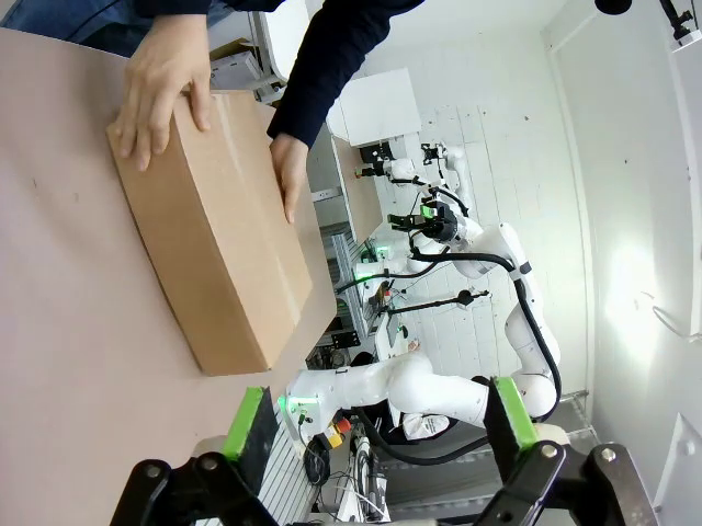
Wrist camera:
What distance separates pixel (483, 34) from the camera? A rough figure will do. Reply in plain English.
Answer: It's 2.6 m away.
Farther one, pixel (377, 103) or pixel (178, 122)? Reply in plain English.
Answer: The more distant is pixel (377, 103).
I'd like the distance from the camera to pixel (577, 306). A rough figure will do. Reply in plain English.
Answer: Maybe 3.1 m.
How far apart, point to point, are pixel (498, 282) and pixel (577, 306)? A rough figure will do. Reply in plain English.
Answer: roughly 0.8 m
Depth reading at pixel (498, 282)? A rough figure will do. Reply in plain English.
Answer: About 3.2 m.
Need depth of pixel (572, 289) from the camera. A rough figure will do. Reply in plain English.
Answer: It's about 3.1 m away.
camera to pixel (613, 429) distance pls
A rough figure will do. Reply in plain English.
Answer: Estimated at 2.7 m.
